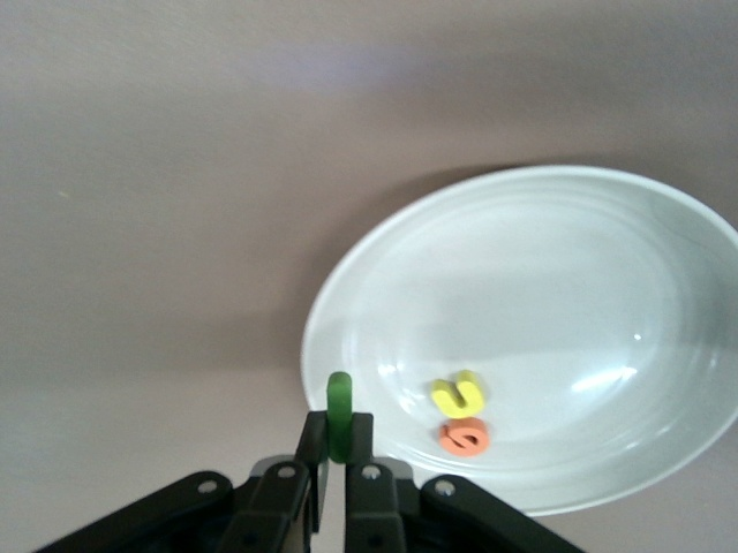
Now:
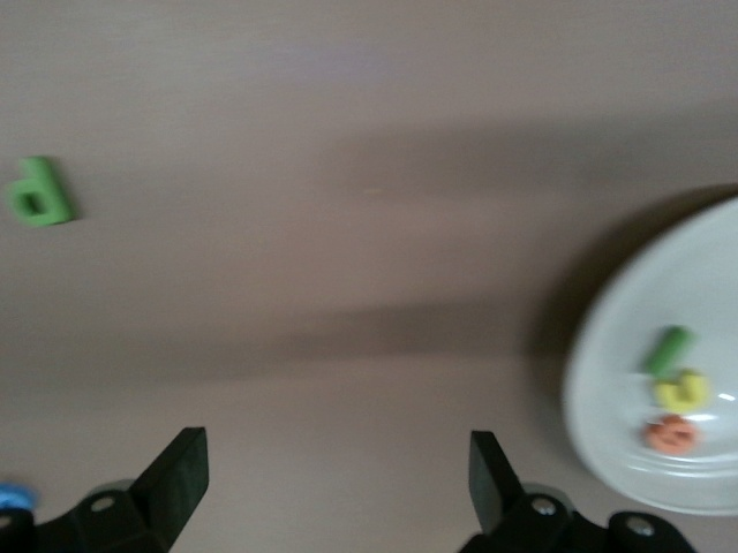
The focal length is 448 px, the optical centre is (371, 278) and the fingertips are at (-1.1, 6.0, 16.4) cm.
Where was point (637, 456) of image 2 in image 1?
[432, 458]
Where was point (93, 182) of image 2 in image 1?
out of view
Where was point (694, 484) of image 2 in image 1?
[496, 485]
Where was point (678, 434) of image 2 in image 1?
[468, 438]
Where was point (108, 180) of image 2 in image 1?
out of view
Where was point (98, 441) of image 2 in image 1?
out of view
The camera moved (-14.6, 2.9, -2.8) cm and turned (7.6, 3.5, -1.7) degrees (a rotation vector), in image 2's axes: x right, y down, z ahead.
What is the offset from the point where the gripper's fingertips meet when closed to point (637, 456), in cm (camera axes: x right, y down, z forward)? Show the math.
Same point in image 1: (432, 458)
Lens distortion: small
With the camera's turn undone = (432, 458) rotated by (-7.6, -3.5, 1.7) degrees = (401, 531)
Shift in x = 401 - 637 = -236 px
Pixels from centre = 401 - 371 = 30 px
Depth = (focal length · move right - pixels from centre · move ahead) / shift = (448 · (-14.6) - 30 · (-2.8)) / (-236) = (-6540.8 - (-84)) / (-236) = -6456.8 / (-236) = 27.4 cm
Right of the camera ≈ 16.4 cm
Down from the camera ≈ 11.1 cm
From the fingertips = (right, down, depth) - fingertips = (16.4, 11.1, 27.4) - (-1.1, 6.0, 16.4) = (17.5, 5.1, 11.0) cm
If I closed now, would that point be between the fingertips? no
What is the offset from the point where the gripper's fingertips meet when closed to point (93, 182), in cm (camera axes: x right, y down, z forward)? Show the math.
Same point in image 1: out of view, so can't triangulate
Estimated depth ≈ 22.0 cm
Right of the camera ≈ -13.8 cm
Down from the camera ≈ -4.8 cm
From the fingertips = (right, down, depth) - fingertips = (-13.8, -4.8, 22.0) - (-1.1, 6.0, 16.4) = (-12.7, -10.8, 5.6) cm
If I closed now, would that point be between the fingertips? no
